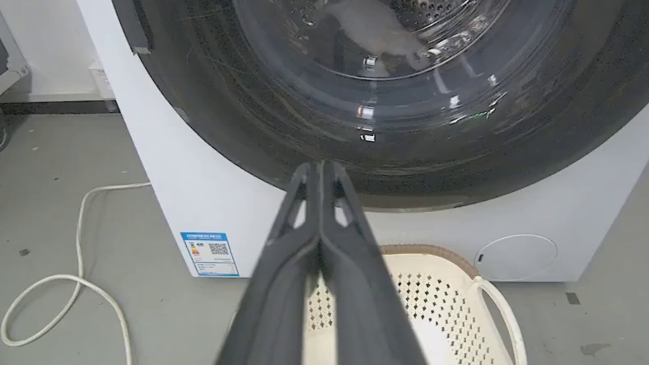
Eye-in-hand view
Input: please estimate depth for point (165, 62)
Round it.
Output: 0.38 metres from the camera.
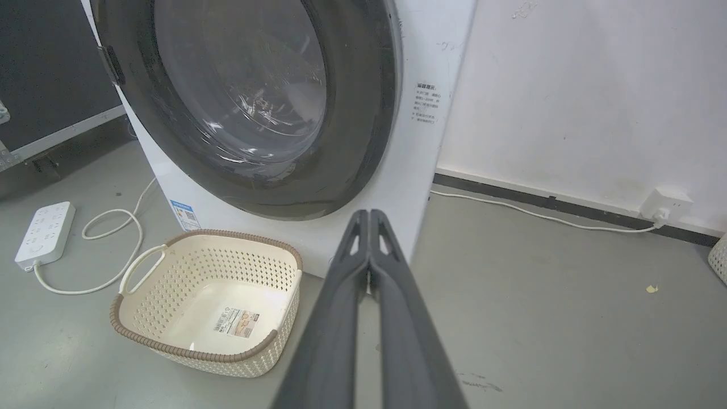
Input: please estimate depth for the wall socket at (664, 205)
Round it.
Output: 0.78 metres from the camera.
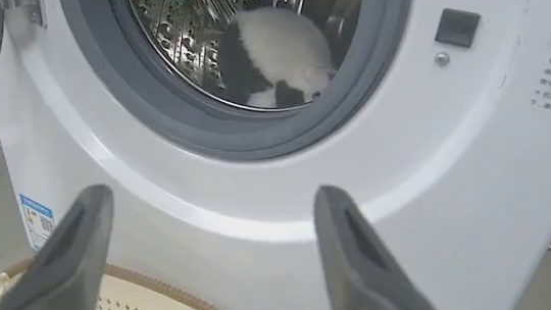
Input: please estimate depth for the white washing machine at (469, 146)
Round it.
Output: 0.35 metres from the camera.
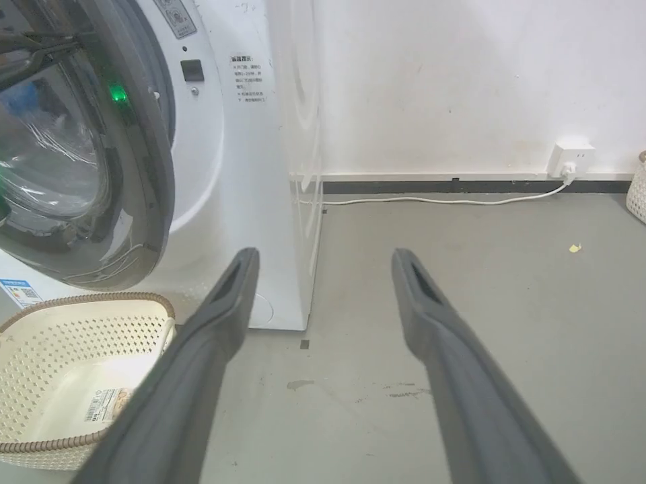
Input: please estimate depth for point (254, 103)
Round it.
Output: 0.36 metres from the camera.
